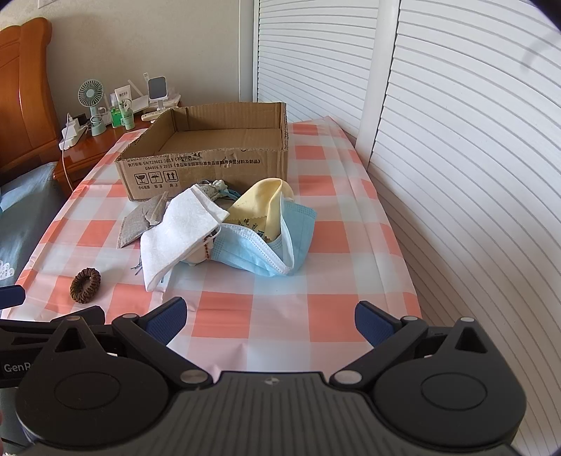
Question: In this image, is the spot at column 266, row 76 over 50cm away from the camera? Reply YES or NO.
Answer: YES

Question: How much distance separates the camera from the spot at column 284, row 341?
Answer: Depth: 23.3cm.

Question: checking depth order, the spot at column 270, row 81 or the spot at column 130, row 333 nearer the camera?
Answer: The spot at column 130, row 333 is closer to the camera.

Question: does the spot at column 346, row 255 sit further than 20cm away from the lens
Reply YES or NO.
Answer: YES

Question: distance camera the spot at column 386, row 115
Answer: 41.9cm, roughly.

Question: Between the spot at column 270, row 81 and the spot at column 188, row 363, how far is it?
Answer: I get 106.8cm.

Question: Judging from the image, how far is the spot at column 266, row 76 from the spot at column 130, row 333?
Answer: It comes to 109.3cm.

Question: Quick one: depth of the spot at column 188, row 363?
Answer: 6.2cm, roughly.

